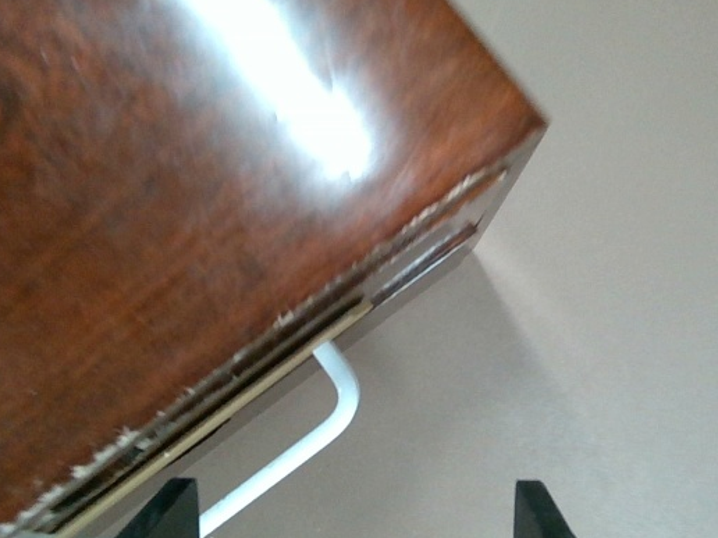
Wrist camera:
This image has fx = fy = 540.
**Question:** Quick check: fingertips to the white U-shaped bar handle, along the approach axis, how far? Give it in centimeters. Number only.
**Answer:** 3.8

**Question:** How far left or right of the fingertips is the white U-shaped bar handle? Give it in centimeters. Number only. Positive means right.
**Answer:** -1.3

